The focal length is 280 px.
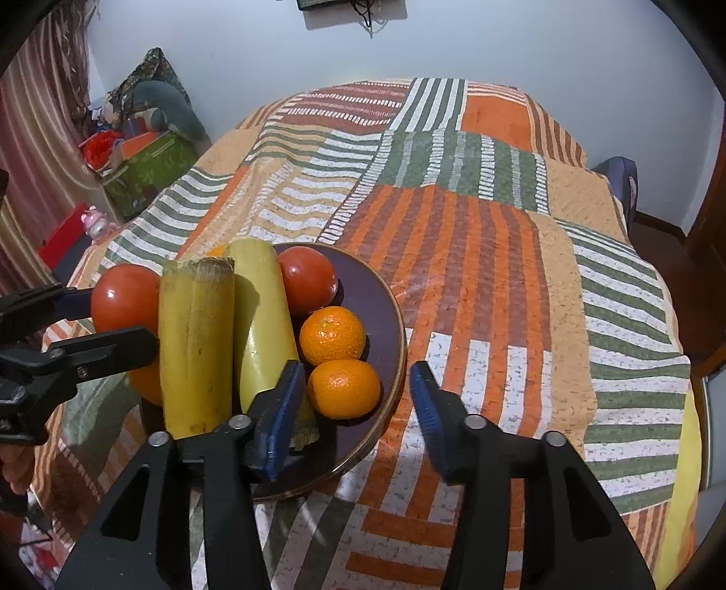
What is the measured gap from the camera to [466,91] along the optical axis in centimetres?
38.5

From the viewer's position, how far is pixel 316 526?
101 millimetres

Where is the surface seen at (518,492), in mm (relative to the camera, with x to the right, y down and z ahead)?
(83, 97, 99)

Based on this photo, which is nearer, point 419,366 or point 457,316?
point 419,366

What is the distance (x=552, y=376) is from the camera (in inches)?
5.15

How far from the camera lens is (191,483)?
0.204 feet

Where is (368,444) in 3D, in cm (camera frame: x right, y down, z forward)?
(0.7, 7.4, 13.0)

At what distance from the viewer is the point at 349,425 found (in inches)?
5.10

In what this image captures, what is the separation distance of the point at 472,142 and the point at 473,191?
8.6 centimetres

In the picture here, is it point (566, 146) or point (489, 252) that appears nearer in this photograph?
point (489, 252)

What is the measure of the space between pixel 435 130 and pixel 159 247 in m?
0.397

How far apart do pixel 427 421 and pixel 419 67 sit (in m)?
1.248

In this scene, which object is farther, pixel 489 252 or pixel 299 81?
pixel 299 81

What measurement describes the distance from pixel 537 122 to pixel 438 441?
1.669 feet

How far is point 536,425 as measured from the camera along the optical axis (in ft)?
0.385

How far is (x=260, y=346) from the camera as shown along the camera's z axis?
12.7cm

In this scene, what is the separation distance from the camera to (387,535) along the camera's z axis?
3.73 inches
